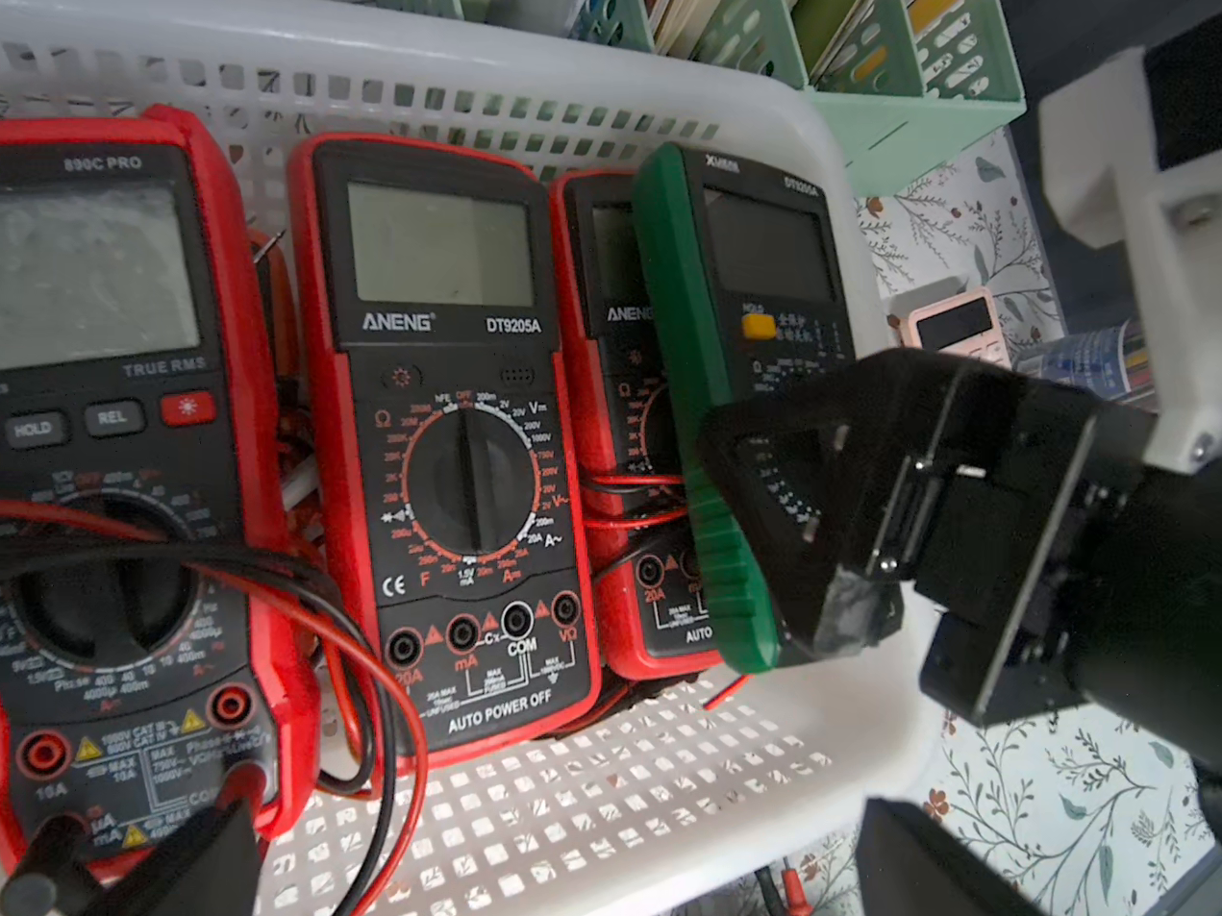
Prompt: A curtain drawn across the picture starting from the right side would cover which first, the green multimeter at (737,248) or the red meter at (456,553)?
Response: the green multimeter

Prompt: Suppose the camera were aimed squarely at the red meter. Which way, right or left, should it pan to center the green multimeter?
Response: right

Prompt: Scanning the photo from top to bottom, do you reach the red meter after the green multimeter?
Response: yes

